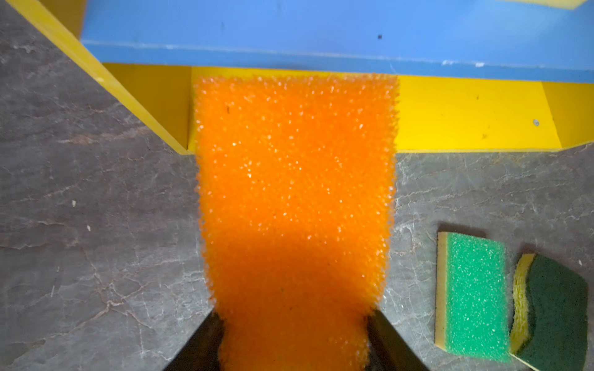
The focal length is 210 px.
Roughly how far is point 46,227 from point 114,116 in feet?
0.401

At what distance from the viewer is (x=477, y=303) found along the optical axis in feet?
0.721

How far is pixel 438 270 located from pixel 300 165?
258 mm

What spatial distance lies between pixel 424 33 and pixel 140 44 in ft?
0.506

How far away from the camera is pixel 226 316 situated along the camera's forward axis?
0.231 feet

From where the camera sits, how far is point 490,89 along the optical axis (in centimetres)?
29.1

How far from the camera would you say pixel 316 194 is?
6.4 centimetres

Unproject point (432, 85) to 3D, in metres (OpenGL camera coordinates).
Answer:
(0.186, 0.124, -0.281)

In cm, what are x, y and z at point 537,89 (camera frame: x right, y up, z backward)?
(35.1, 12.8, -30.2)

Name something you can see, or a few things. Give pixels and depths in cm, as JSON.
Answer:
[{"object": "orange sponge", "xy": [295, 179], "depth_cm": 6.3}, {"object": "shelf", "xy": [466, 115], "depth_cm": 27.8}, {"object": "blue board", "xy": [289, 28], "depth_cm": 11.2}]

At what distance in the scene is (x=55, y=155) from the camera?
21.9cm

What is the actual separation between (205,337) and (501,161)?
1.268 feet

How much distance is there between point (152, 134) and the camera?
9.29 inches

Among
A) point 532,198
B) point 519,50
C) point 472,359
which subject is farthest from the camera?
point 532,198

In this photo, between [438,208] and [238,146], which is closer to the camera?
[238,146]

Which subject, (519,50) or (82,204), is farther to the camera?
(82,204)

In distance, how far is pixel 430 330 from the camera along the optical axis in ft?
0.747

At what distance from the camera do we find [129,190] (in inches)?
8.70
